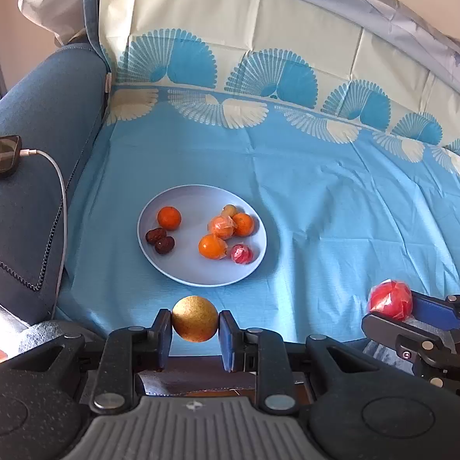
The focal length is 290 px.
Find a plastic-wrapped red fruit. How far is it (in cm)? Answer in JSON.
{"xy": [390, 298], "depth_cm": 14.2}
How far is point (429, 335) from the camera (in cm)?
11.2
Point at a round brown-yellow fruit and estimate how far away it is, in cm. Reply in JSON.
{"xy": [195, 315], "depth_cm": 14.0}
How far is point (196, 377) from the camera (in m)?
0.35
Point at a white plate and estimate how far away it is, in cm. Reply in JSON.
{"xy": [199, 203], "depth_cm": 48.4}
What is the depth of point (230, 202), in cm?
48.6
